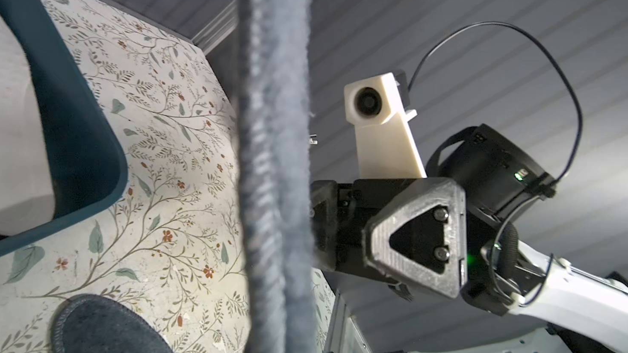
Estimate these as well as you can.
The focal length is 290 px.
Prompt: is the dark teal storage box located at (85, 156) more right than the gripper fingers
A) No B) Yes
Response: A

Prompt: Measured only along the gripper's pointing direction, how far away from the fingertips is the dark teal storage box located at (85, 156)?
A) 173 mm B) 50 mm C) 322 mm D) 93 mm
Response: A

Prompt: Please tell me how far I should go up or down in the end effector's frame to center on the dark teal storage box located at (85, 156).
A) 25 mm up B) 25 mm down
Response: B

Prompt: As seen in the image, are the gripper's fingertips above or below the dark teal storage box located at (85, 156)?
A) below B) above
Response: A

